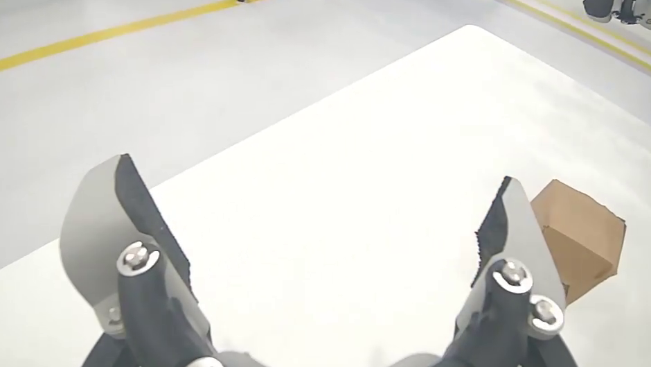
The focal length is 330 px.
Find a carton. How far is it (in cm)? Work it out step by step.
Pixel: (580, 228)
Edges: (568, 186), (603, 281)
Apparent size = sqrt((603 - 568)**2 + (281 - 186)**2) = 101 px
Physical size ~ 9.7 cm
Distance from the camera = focal length * physical size / apparent size = 330 * 9.7 / 101 = 31.7 cm
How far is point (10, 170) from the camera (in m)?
1.011
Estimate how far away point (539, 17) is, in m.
2.579
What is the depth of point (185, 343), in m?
0.065
